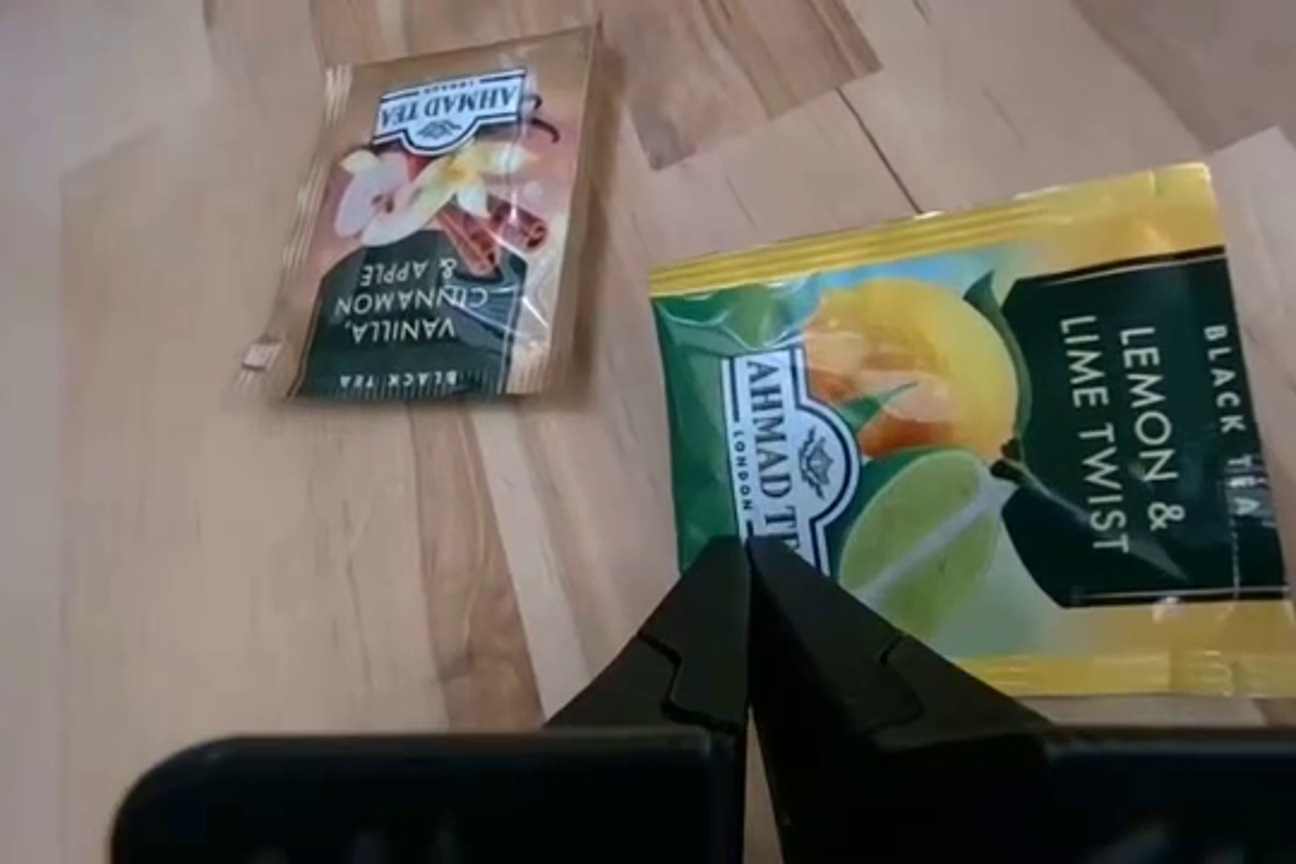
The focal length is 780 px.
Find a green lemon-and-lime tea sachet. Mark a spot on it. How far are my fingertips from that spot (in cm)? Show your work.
Where the fingertips would meet: pixel (753, 565), depth ~ 10.9 cm
Green lemon-and-lime tea sachet: pixel (963, 411), depth ~ 9.4 cm
Forward = object depth - fingertip depth = 9.4 - 10.9 = -1.5 cm
Right of the fingertips ~ 2.4 cm
Down from the fingertips ~ -2.1 cm
Distance = sqrt(forward**2 + right**2 + down**2) = sqrt((-1.5)**2 + 2.4**2 + (-2.1)**2) = 3.5 cm
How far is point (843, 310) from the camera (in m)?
0.10
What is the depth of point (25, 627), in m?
0.12
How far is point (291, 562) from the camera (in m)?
0.12
